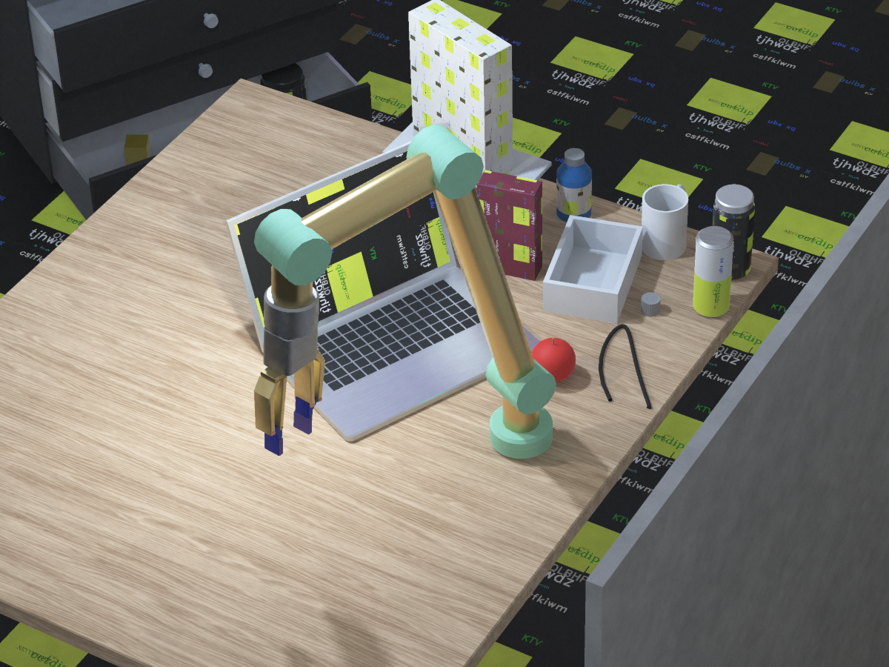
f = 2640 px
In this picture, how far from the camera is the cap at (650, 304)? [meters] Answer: 3.82
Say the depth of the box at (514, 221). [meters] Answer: 3.84
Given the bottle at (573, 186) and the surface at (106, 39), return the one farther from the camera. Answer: surface at (106, 39)
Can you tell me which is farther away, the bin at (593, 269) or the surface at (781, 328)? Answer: bin at (593, 269)
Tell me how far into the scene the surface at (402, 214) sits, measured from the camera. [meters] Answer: 3.85
